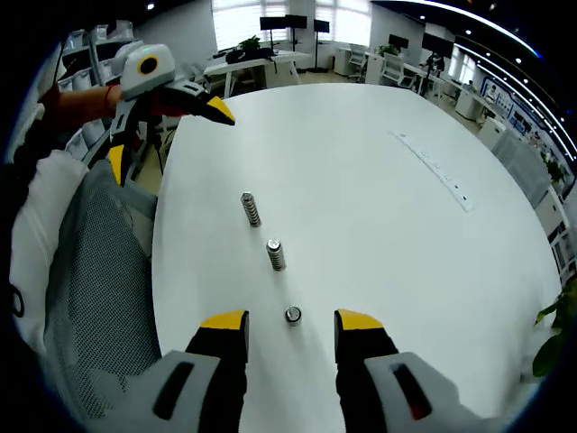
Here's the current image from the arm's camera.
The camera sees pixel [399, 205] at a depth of 0.284 meters.
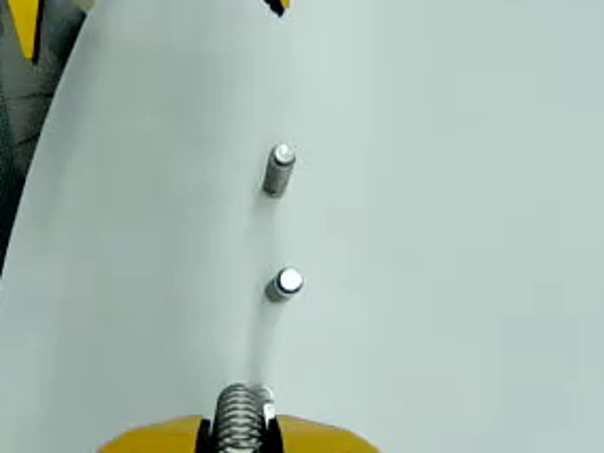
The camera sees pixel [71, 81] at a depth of 0.317 meters.
